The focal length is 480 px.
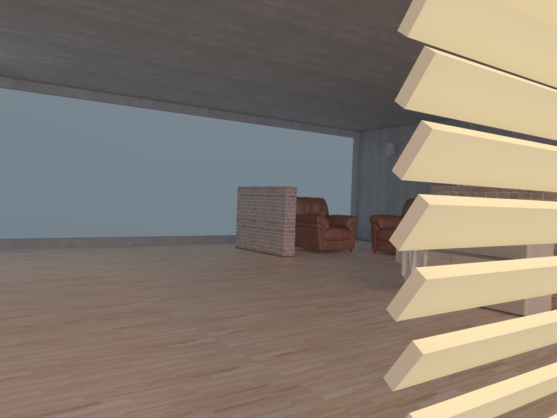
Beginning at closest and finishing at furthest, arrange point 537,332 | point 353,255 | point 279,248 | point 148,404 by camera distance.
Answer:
point 537,332 < point 148,404 < point 279,248 < point 353,255

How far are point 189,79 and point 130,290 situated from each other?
11.2 feet

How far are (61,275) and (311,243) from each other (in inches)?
163

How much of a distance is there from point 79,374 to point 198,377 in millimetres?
559

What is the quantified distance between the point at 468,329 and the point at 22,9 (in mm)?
4931

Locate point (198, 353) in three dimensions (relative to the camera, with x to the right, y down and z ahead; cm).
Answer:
(-44, 79, 265)

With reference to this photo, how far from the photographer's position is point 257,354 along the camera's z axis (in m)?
2.67

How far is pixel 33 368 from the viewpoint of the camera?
2344 mm

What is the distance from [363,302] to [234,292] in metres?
1.16

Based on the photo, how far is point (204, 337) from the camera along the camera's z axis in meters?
2.96

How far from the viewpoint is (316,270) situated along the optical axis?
5.99 metres

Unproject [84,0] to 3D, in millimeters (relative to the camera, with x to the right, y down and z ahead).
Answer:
(-1625, -1748, 4043)

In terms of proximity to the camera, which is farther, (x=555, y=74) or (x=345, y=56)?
(x=345, y=56)

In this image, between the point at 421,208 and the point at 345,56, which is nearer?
the point at 421,208

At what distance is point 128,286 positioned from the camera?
452 cm

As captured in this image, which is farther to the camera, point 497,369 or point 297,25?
point 297,25

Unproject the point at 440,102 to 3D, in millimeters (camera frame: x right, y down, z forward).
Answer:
(153, -100, 455)

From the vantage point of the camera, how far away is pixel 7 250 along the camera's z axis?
6894 millimetres

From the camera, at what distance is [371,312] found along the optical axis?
12.5ft

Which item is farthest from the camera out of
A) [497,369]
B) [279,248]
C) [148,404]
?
[279,248]

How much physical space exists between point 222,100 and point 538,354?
6309mm

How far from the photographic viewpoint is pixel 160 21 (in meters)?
4.47

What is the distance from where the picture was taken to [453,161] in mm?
458
